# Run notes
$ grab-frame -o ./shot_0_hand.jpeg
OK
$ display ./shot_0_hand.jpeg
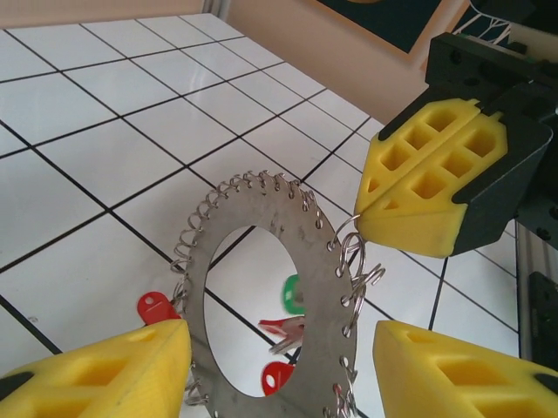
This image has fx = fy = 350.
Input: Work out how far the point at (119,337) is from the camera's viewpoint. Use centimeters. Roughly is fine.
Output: 8 centimeters.
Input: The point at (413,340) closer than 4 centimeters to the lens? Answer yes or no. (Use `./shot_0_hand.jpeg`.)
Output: No.
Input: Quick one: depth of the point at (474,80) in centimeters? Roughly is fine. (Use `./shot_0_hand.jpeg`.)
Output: 15 centimeters.
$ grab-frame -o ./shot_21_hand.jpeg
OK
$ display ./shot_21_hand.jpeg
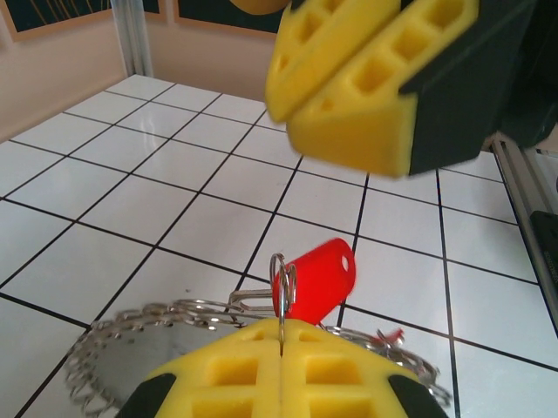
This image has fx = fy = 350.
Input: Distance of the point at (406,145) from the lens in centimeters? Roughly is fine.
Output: 10 centimeters.
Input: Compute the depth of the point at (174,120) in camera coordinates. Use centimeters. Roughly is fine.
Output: 57 centimeters.
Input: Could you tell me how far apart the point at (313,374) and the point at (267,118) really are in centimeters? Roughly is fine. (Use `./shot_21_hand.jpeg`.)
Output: 57 centimeters.
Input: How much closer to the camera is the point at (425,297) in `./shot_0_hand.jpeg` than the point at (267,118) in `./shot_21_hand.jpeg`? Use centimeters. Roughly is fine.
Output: 24 centimeters.
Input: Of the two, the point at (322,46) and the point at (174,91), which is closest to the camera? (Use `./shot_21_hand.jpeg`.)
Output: The point at (322,46).
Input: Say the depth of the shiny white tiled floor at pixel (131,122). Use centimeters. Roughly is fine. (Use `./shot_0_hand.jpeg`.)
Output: 39 centimeters.
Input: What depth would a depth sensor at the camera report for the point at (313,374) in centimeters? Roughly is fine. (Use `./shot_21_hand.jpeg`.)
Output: 7 centimeters.
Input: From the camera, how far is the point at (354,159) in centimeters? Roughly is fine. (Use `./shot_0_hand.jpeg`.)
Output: 51 centimeters.
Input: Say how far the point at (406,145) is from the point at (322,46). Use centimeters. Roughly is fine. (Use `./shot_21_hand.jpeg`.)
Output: 4 centimeters.
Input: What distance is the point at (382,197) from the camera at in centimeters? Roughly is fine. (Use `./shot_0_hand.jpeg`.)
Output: 14 centimeters.
